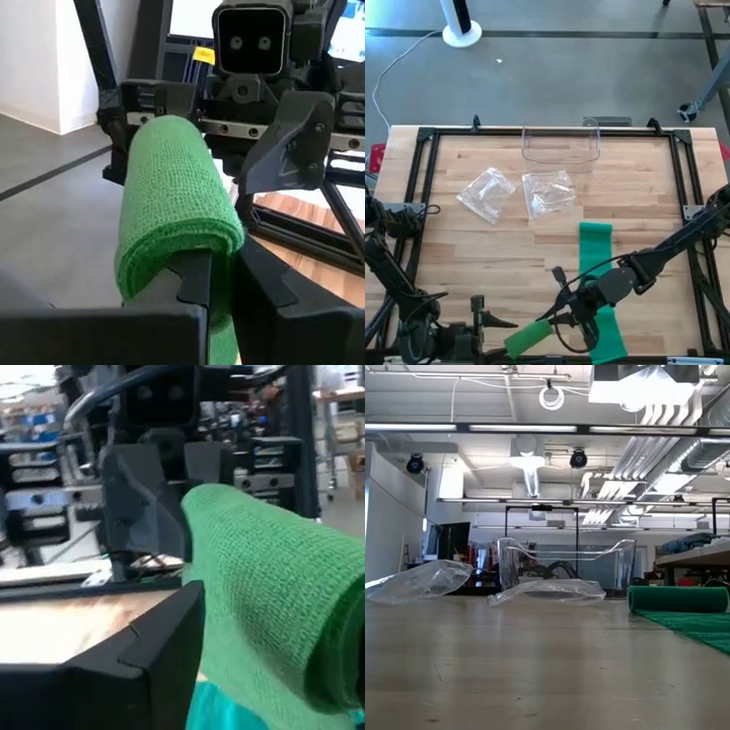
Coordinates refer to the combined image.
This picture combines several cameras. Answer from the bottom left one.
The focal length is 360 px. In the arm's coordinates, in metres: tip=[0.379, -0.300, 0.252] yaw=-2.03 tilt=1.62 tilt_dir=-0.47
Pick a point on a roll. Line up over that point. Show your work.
Roll: at (291, 584)
Where the gripper would land: (270, 594)
Offset right in the picture ≈ 0.005 m
Offset up in the picture ≈ -0.015 m, after correcting for the viewing angle (in raw pixels, the point is above the landing spot)
Picture right, in the arm's axes = (cos(yaw), sin(yaw)) = (cos(-2.03), sin(-2.03)) = (-0.443, -0.896)
Picture up, in the arm's axes = (-sin(yaw), cos(yaw)) = (0.896, -0.443)
Move = offset right * picture right + offset up * picture up = 0.005 * (-0.443, -0.896) + (-0.015) * (0.896, -0.443) = (-0.016, 0.002) m
Target = tip + move = (0.379, -0.300) + (-0.016, 0.002) = (0.363, -0.298) m
Distance to move = sqrt((-0.016)^2 + 0.002^2) = 0.016 m
Lined up to begin with (within 0.02 m)? 0.016 < 0.02, so yes
